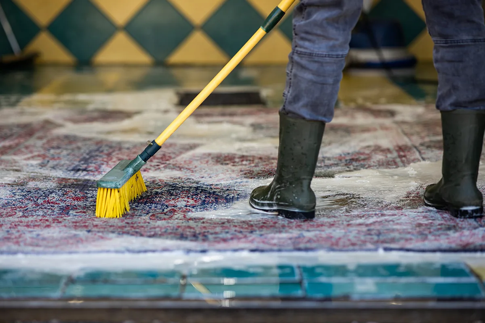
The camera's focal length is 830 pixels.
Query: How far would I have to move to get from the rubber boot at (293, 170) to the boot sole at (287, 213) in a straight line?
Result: around 13 centimetres
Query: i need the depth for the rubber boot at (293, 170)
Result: around 248 centimetres
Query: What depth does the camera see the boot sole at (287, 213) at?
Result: around 250 centimetres
